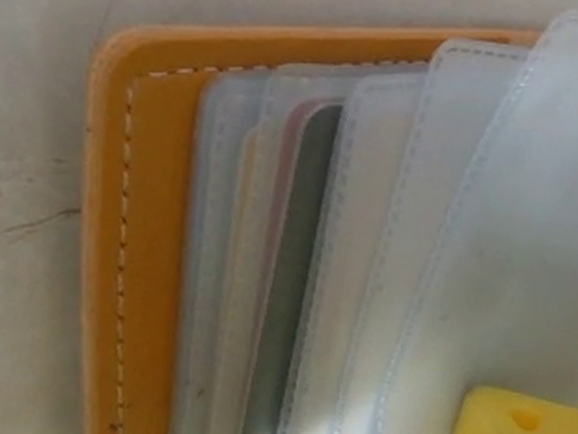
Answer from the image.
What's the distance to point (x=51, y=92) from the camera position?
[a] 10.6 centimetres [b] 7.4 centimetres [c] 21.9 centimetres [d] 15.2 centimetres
[b]
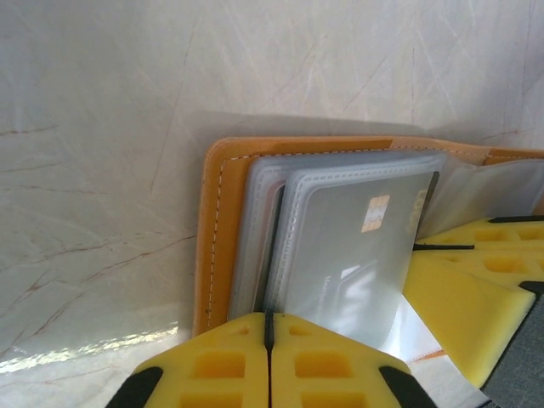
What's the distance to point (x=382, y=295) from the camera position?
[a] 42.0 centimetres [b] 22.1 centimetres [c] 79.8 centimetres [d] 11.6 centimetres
[d]
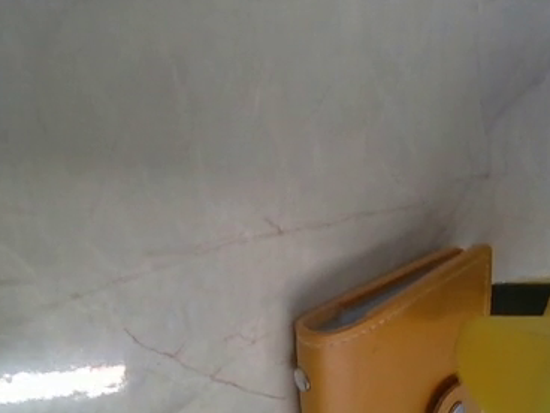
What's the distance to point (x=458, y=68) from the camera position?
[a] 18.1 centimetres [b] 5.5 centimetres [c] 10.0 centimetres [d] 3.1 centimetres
[a]
